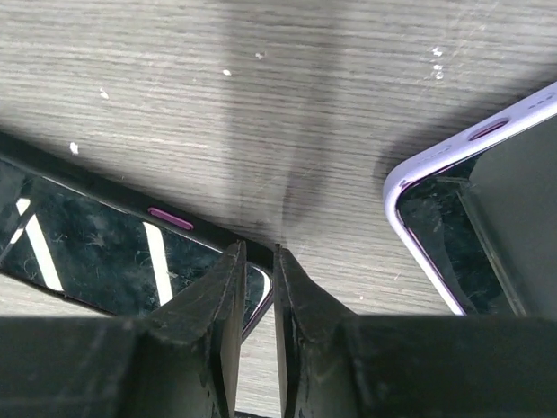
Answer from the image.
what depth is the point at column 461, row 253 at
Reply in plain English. Relative to the camera, the point at column 461, row 253 sits at a depth of 5.4 inches.
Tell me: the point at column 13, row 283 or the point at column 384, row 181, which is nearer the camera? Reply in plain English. In the depth comparison of the point at column 13, row 283 and the point at column 384, row 181, the closer one is the point at column 384, row 181.
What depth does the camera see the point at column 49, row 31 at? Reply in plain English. Seen from the camera, the point at column 49, row 31 lies at a depth of 4.7 inches.
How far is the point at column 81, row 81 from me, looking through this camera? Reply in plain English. In camera coordinates, the point at column 81, row 81 has a depth of 5.1 inches.
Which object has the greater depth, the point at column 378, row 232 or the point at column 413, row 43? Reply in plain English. Of the two, the point at column 378, row 232 and the point at column 413, row 43, the farther is the point at column 378, row 232.
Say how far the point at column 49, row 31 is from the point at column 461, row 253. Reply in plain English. The 3D distance between the point at column 49, row 31 and the point at column 461, row 253 comes to 6.1 inches.
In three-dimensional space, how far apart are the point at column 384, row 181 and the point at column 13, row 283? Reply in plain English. As the crow flies, the point at column 384, row 181 to the point at column 13, row 283 is 8.0 inches.
